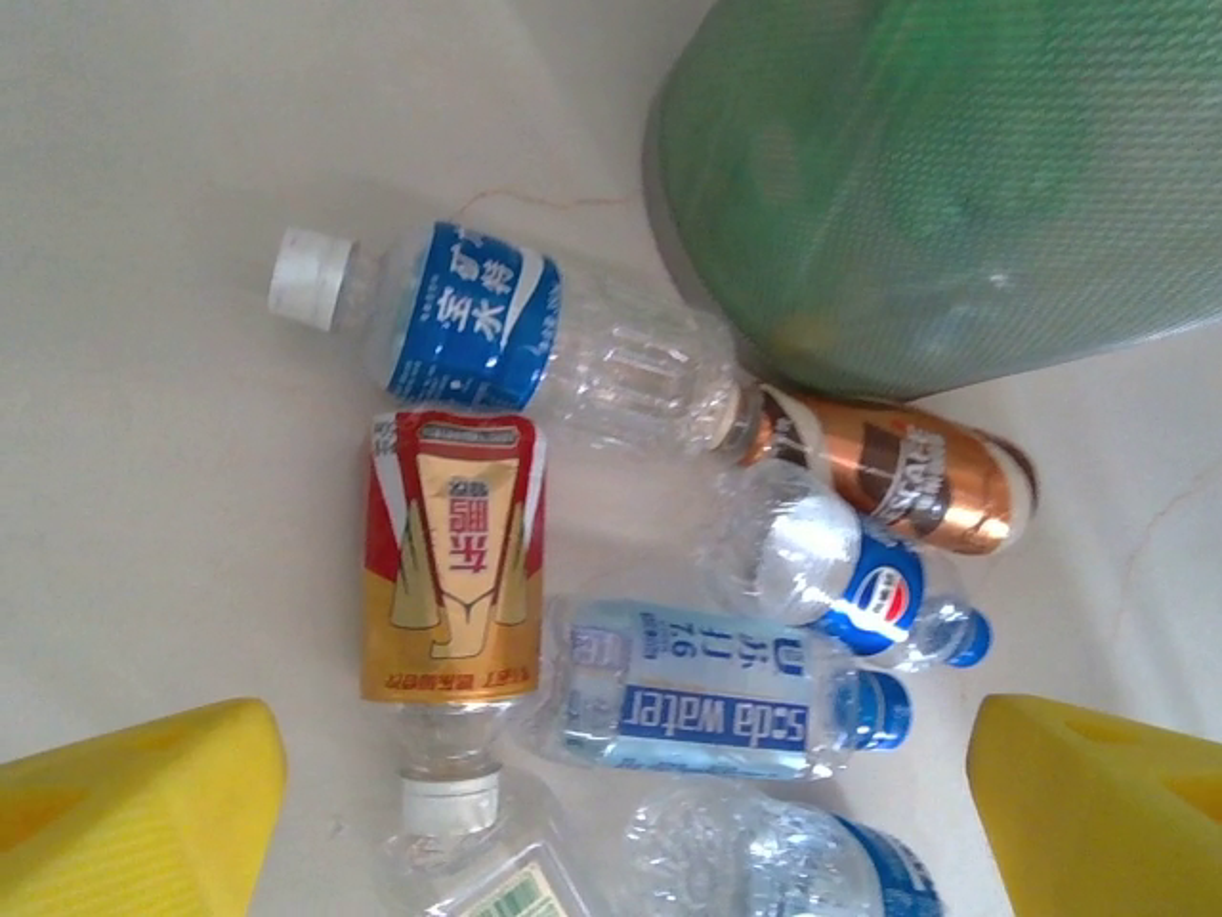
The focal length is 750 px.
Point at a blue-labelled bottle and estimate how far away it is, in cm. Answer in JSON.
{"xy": [655, 686], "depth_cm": 24.6}
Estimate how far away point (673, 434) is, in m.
0.280
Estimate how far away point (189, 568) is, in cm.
24.7
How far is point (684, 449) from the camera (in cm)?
28.6
